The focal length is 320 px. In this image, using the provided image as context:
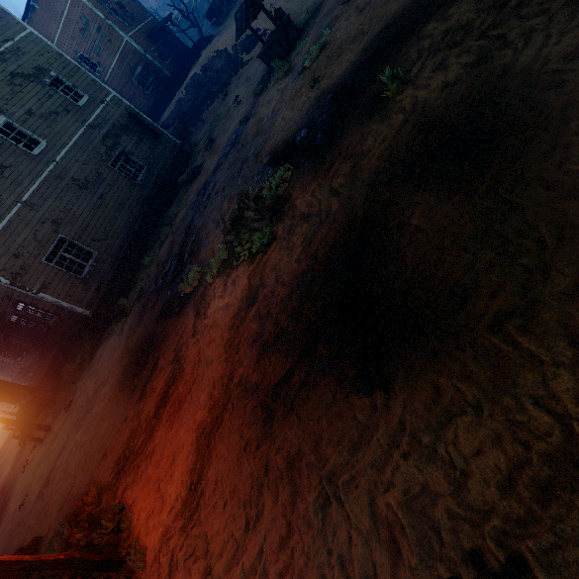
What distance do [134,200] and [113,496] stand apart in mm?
13704

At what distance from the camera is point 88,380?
11982mm

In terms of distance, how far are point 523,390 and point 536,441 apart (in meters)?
0.33

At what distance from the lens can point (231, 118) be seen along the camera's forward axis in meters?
15.6

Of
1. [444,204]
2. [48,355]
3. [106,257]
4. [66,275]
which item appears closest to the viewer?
[444,204]

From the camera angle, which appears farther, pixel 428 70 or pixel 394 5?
pixel 394 5

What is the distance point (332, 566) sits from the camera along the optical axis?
2.70m

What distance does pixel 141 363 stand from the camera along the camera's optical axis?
8508 millimetres

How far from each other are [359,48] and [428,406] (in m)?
8.08

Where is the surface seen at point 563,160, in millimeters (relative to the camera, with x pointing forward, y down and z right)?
(2741, -1127, 2384)

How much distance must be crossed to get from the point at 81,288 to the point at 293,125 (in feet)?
35.6

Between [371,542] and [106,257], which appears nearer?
[371,542]

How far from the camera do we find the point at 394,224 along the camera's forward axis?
391cm

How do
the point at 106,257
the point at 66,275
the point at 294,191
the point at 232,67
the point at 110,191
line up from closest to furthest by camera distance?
1. the point at 294,191
2. the point at 66,275
3. the point at 106,257
4. the point at 110,191
5. the point at 232,67

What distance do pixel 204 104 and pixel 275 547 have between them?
1008 inches

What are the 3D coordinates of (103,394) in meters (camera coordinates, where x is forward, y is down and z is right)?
(9.73, 3.18, -5.69)

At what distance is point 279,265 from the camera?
553 centimetres

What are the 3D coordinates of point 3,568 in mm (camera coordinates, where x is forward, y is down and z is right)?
(3927, 3370, -3469)

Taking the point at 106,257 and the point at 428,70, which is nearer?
the point at 428,70

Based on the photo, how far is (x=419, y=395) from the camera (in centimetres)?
279

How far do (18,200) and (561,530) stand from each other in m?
16.9

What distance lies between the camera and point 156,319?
9345 mm

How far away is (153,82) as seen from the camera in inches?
1009
